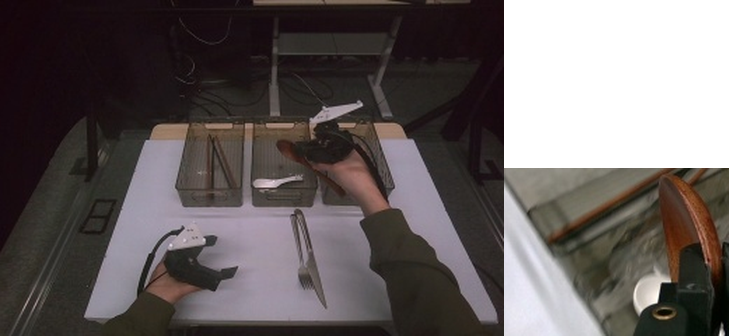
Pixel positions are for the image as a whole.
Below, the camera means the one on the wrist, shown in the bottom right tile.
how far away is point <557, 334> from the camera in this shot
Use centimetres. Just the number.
27.9
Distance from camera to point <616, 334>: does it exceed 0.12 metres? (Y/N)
Y
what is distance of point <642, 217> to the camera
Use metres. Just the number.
0.244
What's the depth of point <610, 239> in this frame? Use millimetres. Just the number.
244
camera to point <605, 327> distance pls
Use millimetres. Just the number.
255
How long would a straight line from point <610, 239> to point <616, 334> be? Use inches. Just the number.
3.3
